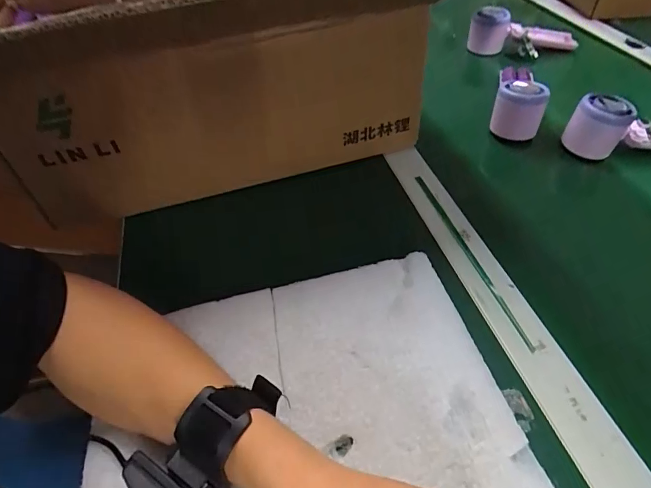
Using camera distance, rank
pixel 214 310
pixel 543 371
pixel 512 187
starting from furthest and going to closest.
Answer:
pixel 512 187 > pixel 214 310 > pixel 543 371

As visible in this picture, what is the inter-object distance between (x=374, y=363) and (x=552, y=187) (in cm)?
41.2

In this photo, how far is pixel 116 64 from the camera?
344 millimetres

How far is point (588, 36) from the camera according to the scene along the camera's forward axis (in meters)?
0.70

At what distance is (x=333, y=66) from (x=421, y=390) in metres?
0.28

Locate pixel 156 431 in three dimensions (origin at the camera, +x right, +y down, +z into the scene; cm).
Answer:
(-10.2, 11.3, 25.5)

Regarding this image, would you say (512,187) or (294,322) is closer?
(294,322)

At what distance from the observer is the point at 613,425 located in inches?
11.42

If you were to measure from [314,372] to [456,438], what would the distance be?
0.10 meters

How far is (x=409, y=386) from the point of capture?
30.0 centimetres

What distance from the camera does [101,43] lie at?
31.4 centimetres

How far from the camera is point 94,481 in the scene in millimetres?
270

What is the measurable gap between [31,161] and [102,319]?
0.19 meters

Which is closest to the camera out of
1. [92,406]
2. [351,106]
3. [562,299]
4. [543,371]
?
[92,406]

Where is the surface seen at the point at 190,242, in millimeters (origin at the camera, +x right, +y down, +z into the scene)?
(-161, -2, 503)

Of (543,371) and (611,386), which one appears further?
(611,386)

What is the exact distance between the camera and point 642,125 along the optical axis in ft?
1.56

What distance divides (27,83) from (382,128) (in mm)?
326

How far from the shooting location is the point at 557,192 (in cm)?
58.0

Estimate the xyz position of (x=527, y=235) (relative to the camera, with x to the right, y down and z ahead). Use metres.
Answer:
(0.300, -0.013, 0.628)

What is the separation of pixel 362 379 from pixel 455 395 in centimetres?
6.5

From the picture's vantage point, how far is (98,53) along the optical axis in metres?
0.33

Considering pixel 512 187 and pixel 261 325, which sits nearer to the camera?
pixel 261 325
